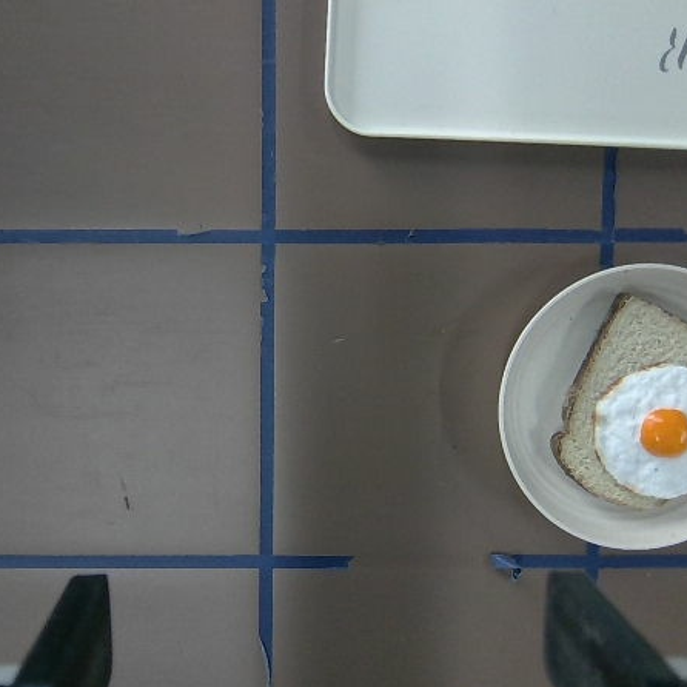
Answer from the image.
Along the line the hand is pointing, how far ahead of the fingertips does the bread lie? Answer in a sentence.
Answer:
The approach depth from the fingertips to the bread is about 33.5 centimeters.
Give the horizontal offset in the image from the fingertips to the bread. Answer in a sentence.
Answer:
Seen from the wrist camera, the bread is offset from the fingertips by 24.6 centimeters to the right.
